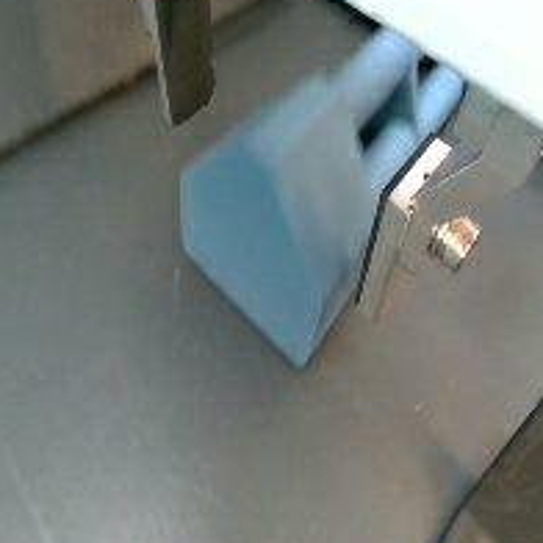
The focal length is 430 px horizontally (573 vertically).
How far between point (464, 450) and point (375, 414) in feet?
0.105

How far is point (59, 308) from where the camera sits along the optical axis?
0.541ft

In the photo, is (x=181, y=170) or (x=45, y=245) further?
(x=181, y=170)

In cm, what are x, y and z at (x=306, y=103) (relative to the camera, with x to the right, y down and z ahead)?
(1.1, -4.0, 13.9)

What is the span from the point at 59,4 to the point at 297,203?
149 mm

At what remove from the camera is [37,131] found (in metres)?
0.198

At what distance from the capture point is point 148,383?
155 millimetres

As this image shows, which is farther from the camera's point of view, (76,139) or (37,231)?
(76,139)

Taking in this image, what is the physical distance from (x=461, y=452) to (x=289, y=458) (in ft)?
0.202

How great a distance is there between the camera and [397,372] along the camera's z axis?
0.167 metres

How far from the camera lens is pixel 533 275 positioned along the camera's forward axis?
19.5 cm

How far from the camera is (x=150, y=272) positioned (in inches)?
6.95

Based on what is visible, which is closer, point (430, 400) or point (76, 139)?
point (430, 400)

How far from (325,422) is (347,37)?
0.608 feet

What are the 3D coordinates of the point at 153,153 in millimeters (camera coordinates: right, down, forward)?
(-57, -43, 207)

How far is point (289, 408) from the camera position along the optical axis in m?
0.157

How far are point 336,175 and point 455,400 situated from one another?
0.079m

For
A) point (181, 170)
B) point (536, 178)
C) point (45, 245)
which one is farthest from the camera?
point (536, 178)

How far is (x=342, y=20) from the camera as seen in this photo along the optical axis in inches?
10.71

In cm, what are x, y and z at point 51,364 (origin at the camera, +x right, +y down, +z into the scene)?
(-8.1, 2.6, 15.5)

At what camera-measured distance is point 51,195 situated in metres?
0.190

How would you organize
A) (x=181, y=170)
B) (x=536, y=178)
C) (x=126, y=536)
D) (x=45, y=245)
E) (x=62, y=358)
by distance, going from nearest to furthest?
(x=126, y=536), (x=62, y=358), (x=45, y=245), (x=181, y=170), (x=536, y=178)
